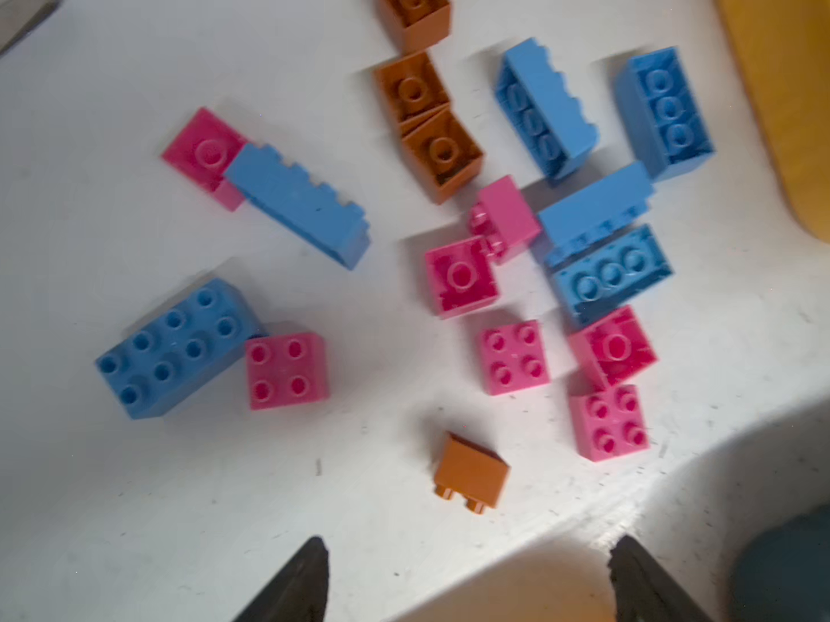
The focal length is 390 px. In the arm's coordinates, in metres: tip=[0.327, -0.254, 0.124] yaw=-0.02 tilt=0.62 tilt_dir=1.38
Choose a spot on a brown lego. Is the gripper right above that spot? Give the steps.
Brown lego: pixel (471, 472)
Spot straight below the gripper: (442, 484)
Error right in the image ≈ 0.013 m
Error up in the image ≈ 0.004 m
Image right, in the arm's axes = (cos(yaw), sin(yaw)) = (cos(-0.02), sin(-0.02)) = (1.000, -0.020)
Image up, in the arm's axes = (-sin(yaw), cos(yaw)) = (0.020, 1.000)
Move = error right × image right + error up × image up = 0.013 × (1.000, -0.020) + 0.004 × (0.020, 1.000) = (0.013, 0.004) m
Goal = tip + move = (0.327, -0.254) + (0.013, 0.004) = (0.340, -0.250) m
Distance to move = √(0.013² + 0.004²) = 0.014 m
Lined up (within 0.02 m)? 0.014 < 0.02, so yes
